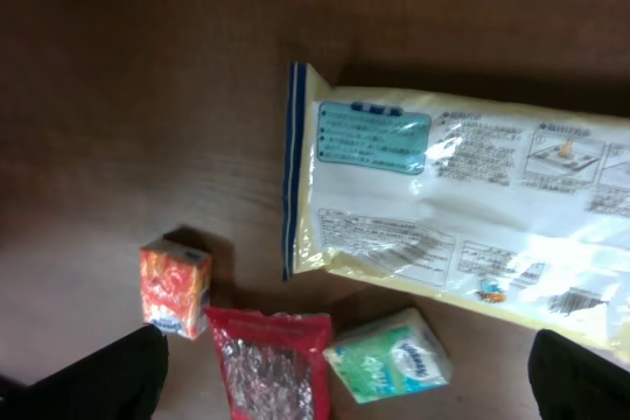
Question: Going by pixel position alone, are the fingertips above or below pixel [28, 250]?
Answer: The fingertips appear below pixel [28, 250] in the picture.

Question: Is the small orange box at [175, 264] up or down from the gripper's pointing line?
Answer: Shift down.

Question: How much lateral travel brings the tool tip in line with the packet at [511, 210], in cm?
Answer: Probably 8.4 cm to the right.

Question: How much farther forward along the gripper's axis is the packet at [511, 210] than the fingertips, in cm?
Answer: Approximately 10.4 cm.

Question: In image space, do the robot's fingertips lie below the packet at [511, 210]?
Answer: Yes.

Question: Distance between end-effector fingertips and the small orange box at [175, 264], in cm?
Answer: Around 23.8 cm, I'd say.

